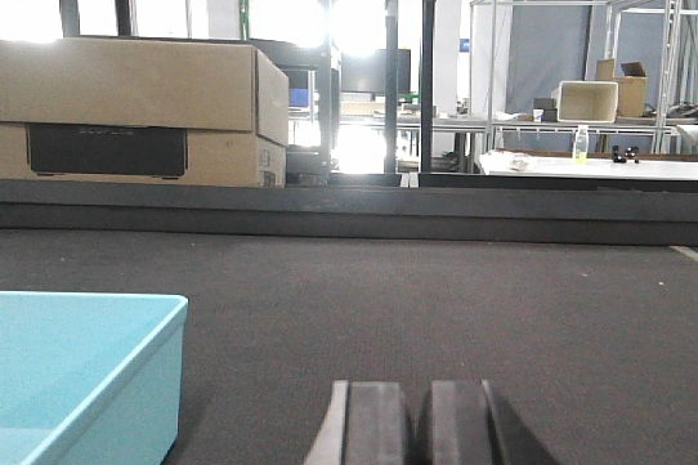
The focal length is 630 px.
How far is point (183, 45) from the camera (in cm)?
95.2
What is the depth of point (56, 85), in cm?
94.7
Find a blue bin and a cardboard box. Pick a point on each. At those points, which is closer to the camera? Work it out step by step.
Blue bin: at (90, 362), depth ~ 42.3 cm
Cardboard box: at (116, 89), depth ~ 95.3 cm
Depths: 42.3 < 95.3
Closer to the camera: blue bin
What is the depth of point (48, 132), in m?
0.965
